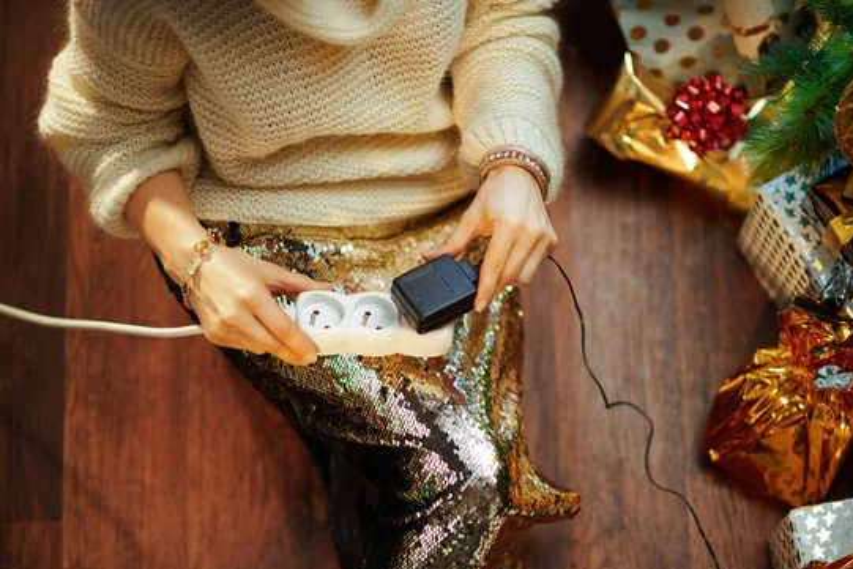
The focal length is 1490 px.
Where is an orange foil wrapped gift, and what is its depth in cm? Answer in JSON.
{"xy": [798, 405], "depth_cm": 146.9}
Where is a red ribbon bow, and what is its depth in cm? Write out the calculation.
Position in the image: (707, 114)
Opposite edges: (664, 133), (744, 103)
Size in pixels = sqrt((744 - 664)**2 + (133 - 103)**2) = 85 px
Real size ~ 9.3 cm
Distance = focal length * real size / size in pixels = 1490 * 9.3 / 85 = 163.0 cm
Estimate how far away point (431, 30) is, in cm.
122.3
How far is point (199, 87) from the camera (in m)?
1.219
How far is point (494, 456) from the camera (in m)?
1.294
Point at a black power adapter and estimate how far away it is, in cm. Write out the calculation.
Position in the image: (435, 292)
Opposite edges: (398, 308), (478, 275)
Size in pixels = sqrt((478 - 398)**2 + (308 - 275)**2) = 87 px
Real size ~ 6.8 cm
Distance = focal length * real size / size in pixels = 1490 * 6.8 / 87 = 116.5 cm
